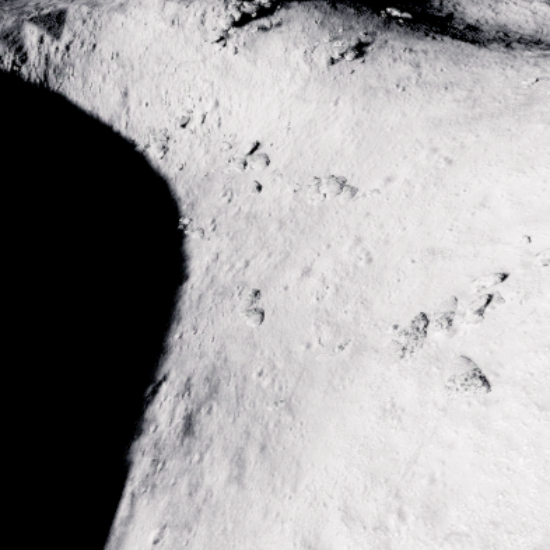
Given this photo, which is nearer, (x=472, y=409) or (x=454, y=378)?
(x=472, y=409)

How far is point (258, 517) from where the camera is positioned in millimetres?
12831

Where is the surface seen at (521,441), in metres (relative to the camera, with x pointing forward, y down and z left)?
(9.35, 3.63, -5.39)

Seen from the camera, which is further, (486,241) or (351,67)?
(351,67)

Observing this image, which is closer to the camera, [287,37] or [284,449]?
[284,449]

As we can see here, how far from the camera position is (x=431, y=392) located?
41.8ft

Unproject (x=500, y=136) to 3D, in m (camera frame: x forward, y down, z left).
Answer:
(23.04, -7.70, -12.54)

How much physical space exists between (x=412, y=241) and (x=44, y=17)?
52502mm

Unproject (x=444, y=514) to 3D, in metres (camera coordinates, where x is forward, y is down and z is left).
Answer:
(9.32, 5.02, -3.60)

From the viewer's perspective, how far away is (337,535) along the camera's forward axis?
10815 millimetres

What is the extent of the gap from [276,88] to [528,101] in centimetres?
2324

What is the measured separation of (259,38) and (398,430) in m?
42.9

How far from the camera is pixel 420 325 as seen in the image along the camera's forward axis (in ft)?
50.5

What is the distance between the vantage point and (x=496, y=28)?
143 feet

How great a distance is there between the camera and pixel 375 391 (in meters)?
14.3

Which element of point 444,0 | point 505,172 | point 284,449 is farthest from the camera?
point 444,0

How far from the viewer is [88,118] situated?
151 feet

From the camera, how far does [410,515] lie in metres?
9.91

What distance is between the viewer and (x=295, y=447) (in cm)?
1441

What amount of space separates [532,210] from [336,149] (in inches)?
742

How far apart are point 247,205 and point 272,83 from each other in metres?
15.1

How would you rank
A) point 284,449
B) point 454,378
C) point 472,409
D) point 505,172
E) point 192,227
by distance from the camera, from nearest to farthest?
point 472,409
point 454,378
point 284,449
point 505,172
point 192,227

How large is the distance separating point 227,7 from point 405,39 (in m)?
19.9
